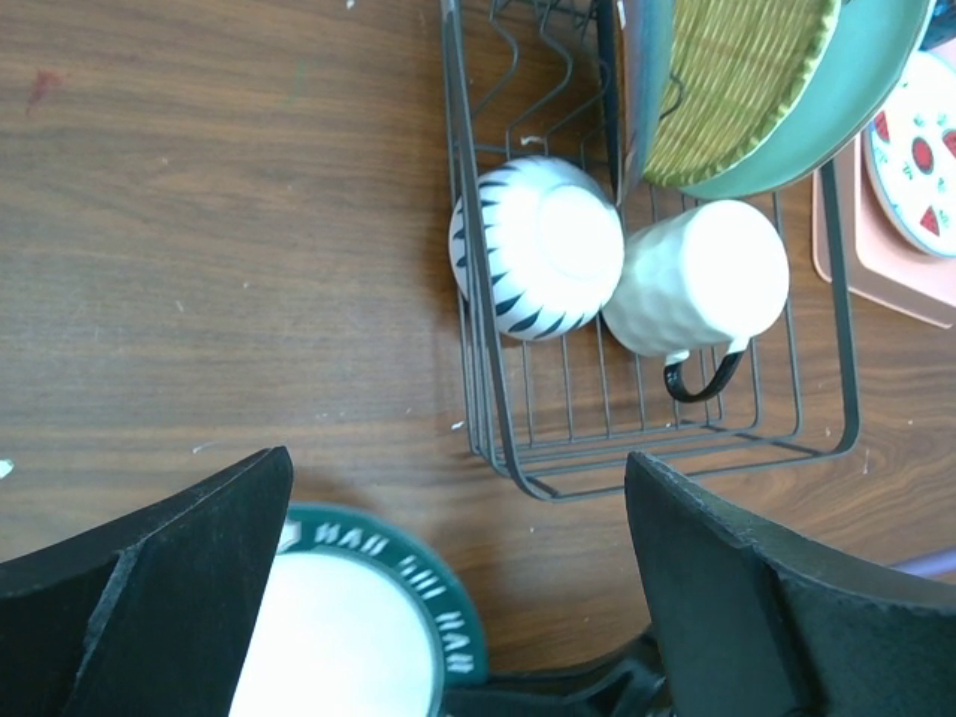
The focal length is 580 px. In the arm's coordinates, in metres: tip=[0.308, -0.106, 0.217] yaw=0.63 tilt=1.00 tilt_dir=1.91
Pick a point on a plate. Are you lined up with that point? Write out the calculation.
Plate: pixel (366, 626)
Going straight down, the gripper lands at: (324, 437)
Gap right in the image ≈ 0.018 m
Gap up in the image ≈ -0.097 m
Image right, in the arm's axes = (cos(yaw), sin(yaw)) = (cos(0.63), sin(0.63)) = (0.808, 0.589)
Image up, in the arm's axes = (-sin(yaw), cos(yaw)) = (-0.589, 0.808)
Move = gap right × image right + gap up × image up = 0.018 × (0.808, 0.589) + (-0.097) × (-0.589, 0.808) = (0.072, -0.068) m
Goal = tip + move = (0.308, -0.106) + (0.072, -0.068) = (0.380, -0.174) m
Length of the move = √(0.072² + (-0.068)²) = 0.099 m
Lined up (within 0.02 m)? 0.099 ≥ 0.02, so no
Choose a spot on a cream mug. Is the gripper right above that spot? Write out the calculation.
Cream mug: pixel (705, 280)
Going straight down, the gripper lands at: (324, 437)
Gap right in the image ≈ 0.191 m
Gap up in the image ≈ 0.089 m
Image right, in the arm's axes = (cos(yaw), sin(yaw)) = (cos(0.63), sin(0.63)) = (0.808, 0.589)
Image up, in the arm's axes = (-sin(yaw), cos(yaw)) = (-0.589, 0.808)
Move = gap right × image right + gap up × image up = 0.191 × (0.808, 0.589) + 0.089 × (-0.589, 0.808) = (0.102, 0.184) m
Goal = tip + move = (0.308, -0.106) + (0.102, 0.184) = (0.410, 0.078) m
Length of the move = √(0.102² + 0.184²) = 0.210 m
Lined up (within 0.02 m)? 0.210 ≥ 0.02, so no
